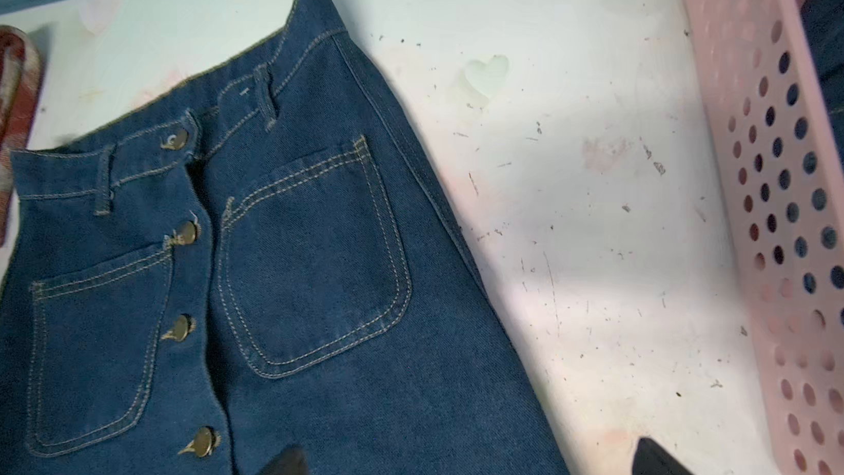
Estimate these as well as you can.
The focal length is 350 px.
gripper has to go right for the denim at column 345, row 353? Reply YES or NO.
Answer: NO
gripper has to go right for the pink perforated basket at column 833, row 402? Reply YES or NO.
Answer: YES
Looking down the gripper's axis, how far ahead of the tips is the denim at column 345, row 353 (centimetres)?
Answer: 11.5 cm
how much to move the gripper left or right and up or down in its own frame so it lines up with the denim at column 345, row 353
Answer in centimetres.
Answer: 7.5 cm to the left, then 6.5 cm down
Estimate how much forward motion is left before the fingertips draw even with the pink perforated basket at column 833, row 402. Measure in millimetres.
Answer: 37 mm
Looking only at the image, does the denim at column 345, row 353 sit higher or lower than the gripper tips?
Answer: higher
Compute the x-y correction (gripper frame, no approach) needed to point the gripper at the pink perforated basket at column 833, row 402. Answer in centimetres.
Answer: 15.1 cm to the right, then 2.3 cm down
